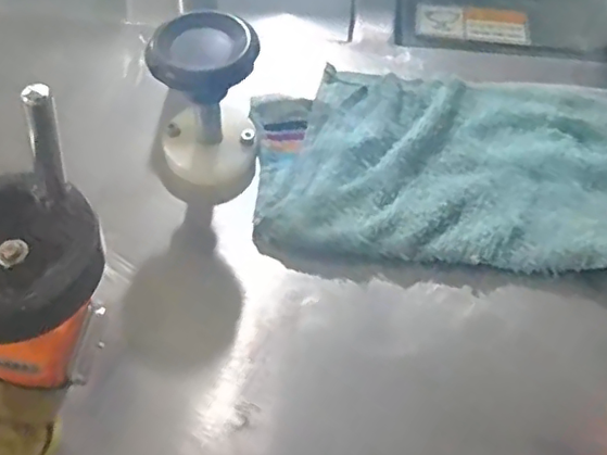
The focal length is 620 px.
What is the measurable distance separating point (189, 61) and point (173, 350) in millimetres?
190

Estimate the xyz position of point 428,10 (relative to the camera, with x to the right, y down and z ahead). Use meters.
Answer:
(0.116, -0.210, 0.612)

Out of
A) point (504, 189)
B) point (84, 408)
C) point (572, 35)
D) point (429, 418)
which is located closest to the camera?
point (84, 408)

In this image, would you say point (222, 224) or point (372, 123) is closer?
point (222, 224)

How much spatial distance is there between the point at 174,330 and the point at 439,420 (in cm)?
17.6

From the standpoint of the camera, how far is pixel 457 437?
411mm

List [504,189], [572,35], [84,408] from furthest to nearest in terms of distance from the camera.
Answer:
[572,35], [504,189], [84,408]

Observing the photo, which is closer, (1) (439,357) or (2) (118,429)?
(2) (118,429)

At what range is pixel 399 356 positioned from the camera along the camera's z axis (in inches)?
16.72

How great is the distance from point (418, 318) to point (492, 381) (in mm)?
56

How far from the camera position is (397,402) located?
0.418 metres

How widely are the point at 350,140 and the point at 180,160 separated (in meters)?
0.130

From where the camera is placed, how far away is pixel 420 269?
438 millimetres

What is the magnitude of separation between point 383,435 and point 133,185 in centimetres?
24.3

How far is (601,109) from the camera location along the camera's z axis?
1.712ft

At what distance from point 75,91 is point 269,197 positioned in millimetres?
188

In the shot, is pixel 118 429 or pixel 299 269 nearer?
pixel 118 429

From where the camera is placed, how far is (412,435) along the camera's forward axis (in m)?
0.414

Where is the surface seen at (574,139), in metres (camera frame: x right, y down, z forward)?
(0.195, -0.067, 0.496)

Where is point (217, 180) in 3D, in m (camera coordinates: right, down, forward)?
(-0.066, -0.036, 0.462)

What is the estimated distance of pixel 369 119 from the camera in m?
0.498

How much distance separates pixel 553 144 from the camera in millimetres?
492

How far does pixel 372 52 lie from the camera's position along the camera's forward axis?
0.583 metres
